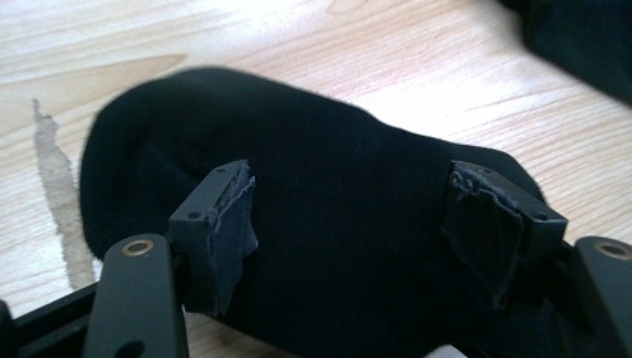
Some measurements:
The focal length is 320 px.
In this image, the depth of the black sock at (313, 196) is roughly 9.5 centimetres.
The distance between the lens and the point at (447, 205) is 9.7 centimetres.
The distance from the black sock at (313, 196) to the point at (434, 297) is 4.5 centimetres.
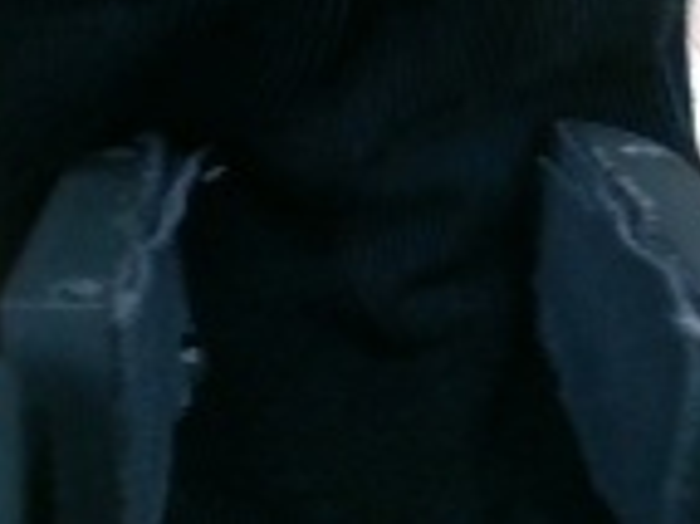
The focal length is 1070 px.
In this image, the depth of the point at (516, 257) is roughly 9.5 centimetres.
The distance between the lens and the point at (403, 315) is 9.3 centimetres.
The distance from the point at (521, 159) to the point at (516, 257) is 0.9 centimetres.
